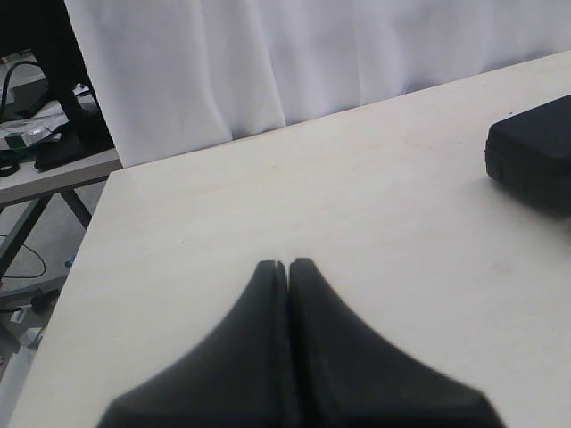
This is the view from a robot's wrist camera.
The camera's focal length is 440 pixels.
What's the difference between how far the case near (535, 156) is and how far point (260, 367) is from the camera? Report lengths in inches. 12.3 inches.
Point (126, 28) is how far from the camera? Report lengths in inches. 23.3 inches.
closest to cam between point (219, 209) and point (49, 386)? Point (49, 386).
what depth is point (545, 90) at
Report lengths in inches. 23.6 inches.
does the camera sit more than 10 inches from point (70, 135)
Yes or no? Yes.
